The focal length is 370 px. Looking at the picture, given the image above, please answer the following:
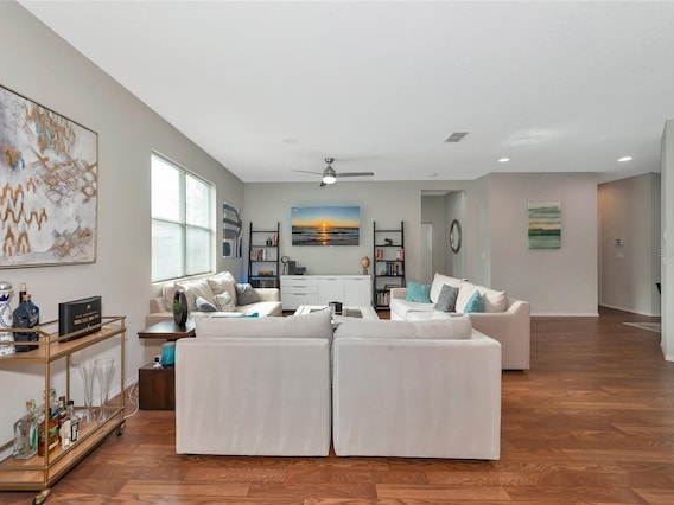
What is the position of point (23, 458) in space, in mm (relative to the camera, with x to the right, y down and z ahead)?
(-1765, 1158, 2023)

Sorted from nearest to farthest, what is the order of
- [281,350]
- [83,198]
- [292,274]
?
[281,350], [83,198], [292,274]

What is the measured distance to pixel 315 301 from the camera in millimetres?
7545

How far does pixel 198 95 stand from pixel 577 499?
407 cm

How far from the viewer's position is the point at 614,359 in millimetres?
4547

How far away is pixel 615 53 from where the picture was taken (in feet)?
9.55

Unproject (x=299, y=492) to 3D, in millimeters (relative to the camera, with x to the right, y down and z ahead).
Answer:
(-203, 1290, 1998)

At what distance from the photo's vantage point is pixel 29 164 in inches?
88.7

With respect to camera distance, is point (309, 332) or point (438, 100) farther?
point (438, 100)

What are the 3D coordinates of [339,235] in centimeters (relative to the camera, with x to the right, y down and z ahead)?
(5, -36, 794)

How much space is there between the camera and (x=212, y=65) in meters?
2.94

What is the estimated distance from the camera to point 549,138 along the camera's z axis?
5.10 m

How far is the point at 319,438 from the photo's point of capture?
7.46 feet

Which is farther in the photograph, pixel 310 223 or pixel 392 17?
pixel 310 223

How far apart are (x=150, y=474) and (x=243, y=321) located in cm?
101

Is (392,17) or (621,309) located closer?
(392,17)

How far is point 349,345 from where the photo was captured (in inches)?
89.1

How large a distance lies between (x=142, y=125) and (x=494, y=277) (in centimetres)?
651

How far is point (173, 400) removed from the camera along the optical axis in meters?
3.02

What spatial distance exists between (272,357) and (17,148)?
77.8 inches

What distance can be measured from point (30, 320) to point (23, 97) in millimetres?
1369

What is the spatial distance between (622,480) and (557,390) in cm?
144

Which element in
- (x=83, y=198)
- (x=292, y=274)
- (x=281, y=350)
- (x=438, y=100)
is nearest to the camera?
(x=281, y=350)
